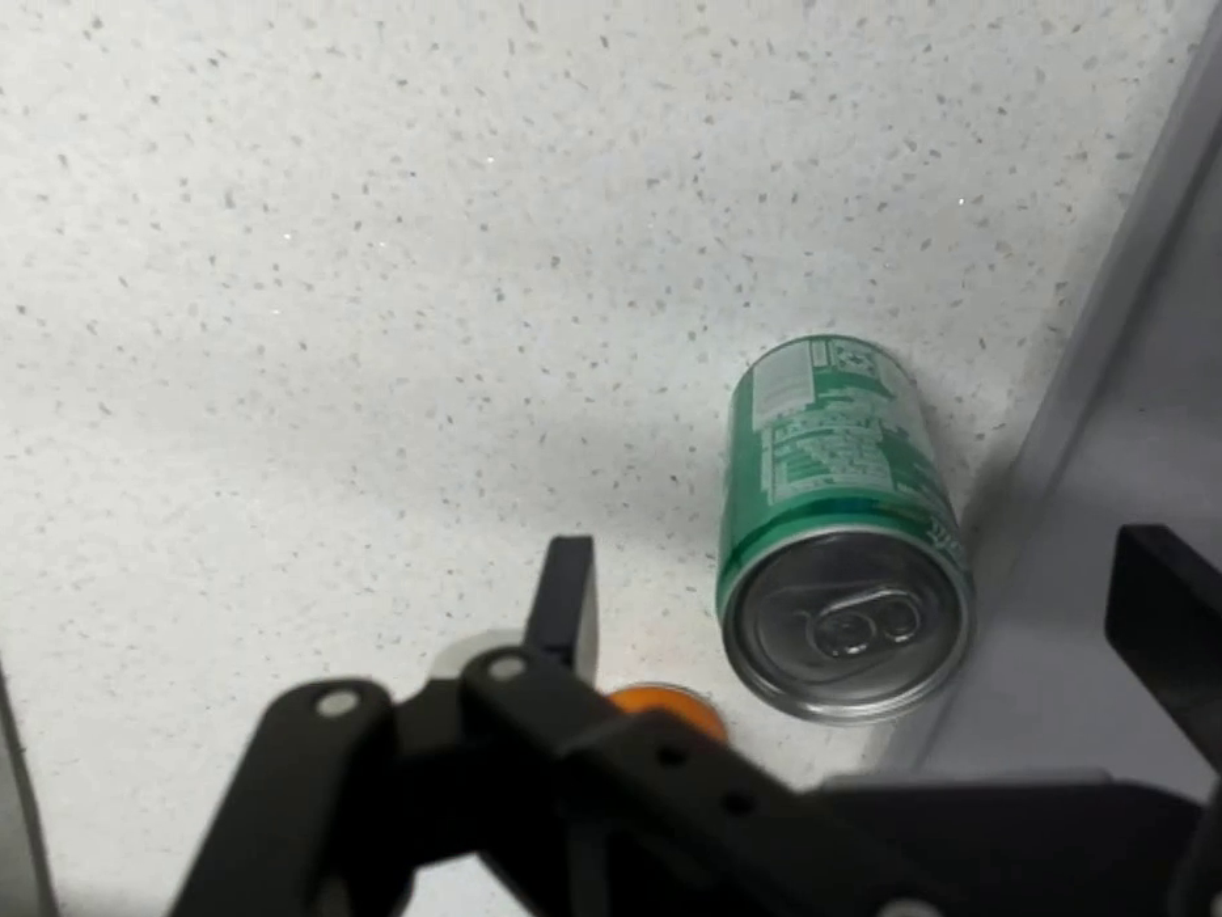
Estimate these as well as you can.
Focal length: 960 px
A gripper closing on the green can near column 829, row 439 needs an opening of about 5.2 centimetres.
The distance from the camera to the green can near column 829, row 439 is 22.1 centimetres.
